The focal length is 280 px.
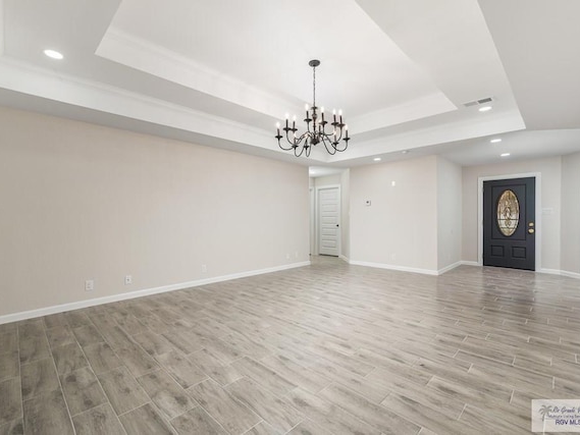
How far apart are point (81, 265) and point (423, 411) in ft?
13.9

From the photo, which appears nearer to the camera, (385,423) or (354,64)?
(385,423)

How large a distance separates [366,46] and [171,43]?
206 centimetres

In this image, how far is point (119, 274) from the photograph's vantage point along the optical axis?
4.16 m

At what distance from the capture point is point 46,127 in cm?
355

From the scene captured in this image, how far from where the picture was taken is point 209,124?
450cm

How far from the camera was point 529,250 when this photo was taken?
6757 millimetres

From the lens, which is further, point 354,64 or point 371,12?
point 354,64

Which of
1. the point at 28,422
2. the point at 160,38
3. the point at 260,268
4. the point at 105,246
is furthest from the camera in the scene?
the point at 260,268

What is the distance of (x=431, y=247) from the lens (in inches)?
244

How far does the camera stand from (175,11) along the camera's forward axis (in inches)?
98.5

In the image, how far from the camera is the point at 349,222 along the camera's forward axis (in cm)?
777

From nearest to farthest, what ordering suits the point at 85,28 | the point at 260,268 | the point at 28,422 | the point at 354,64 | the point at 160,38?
1. the point at 28,422
2. the point at 85,28
3. the point at 160,38
4. the point at 354,64
5. the point at 260,268

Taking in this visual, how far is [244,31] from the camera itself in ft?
9.08

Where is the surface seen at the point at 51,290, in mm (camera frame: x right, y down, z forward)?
(-3083, 946, 3566)

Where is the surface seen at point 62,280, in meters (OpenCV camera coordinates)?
(-3.00, 0.83, 3.65)

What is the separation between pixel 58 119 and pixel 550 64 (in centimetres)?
537

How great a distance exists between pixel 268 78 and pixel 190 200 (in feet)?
8.09

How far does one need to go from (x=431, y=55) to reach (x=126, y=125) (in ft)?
12.8

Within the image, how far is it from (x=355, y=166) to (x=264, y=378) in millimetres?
6078

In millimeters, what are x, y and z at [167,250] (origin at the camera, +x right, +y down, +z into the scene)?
(-2059, 546, 4698)

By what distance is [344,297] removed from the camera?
437 cm

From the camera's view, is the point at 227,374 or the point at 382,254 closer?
the point at 227,374
